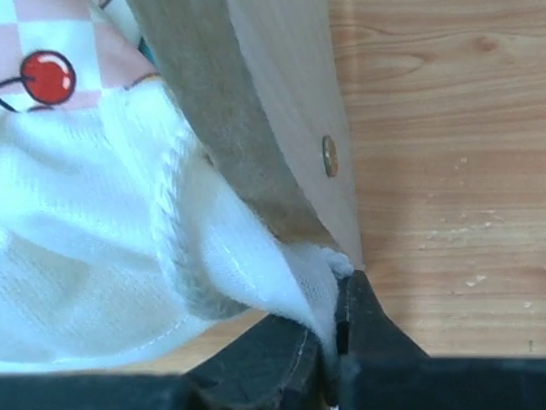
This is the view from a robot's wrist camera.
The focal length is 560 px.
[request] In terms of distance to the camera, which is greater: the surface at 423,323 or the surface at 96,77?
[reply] the surface at 423,323
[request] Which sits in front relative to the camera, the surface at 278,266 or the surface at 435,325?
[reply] the surface at 278,266
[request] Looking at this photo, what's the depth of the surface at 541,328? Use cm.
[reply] approximately 21.9 centimeters
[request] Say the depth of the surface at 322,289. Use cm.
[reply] approximately 12.3 centimeters
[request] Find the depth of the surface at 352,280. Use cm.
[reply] approximately 13.0 centimeters
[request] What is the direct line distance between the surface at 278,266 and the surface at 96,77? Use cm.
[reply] approximately 7.0 centimeters
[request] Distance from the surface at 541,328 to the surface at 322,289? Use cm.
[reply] approximately 14.4 centimeters
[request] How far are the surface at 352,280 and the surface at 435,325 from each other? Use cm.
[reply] approximately 11.7 centimeters
